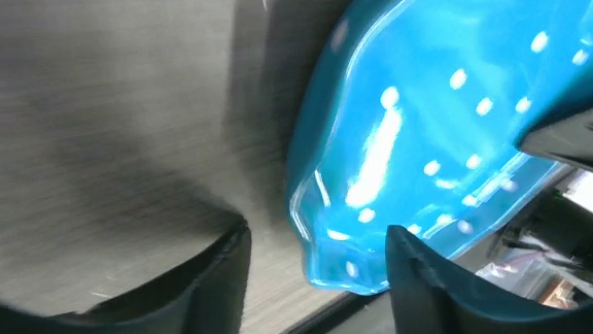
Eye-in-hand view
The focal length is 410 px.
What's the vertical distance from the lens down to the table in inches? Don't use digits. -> Four inches.
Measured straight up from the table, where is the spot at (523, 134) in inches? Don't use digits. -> One inch.
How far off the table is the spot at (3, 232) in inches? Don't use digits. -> Zero inches.
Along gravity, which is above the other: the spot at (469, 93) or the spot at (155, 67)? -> The spot at (469, 93).
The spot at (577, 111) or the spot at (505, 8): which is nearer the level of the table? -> The spot at (505, 8).
